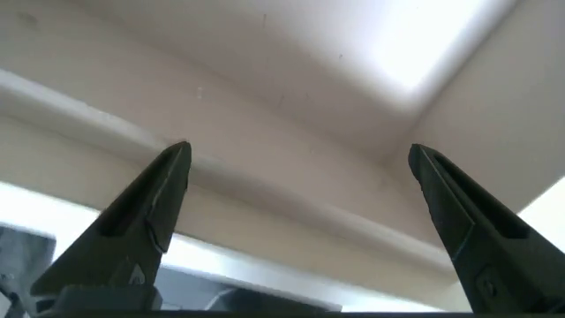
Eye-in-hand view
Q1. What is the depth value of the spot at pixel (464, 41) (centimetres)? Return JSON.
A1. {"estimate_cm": 26.1}

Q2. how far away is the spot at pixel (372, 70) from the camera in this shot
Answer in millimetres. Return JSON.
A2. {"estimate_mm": 268}

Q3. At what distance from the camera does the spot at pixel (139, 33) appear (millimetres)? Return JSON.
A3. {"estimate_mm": 227}

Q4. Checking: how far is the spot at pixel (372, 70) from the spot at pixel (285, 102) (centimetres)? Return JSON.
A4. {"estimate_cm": 8.7}

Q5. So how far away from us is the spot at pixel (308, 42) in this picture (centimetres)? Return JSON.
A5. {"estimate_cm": 24.9}

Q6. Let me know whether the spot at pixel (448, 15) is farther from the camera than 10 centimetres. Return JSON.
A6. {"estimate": true}

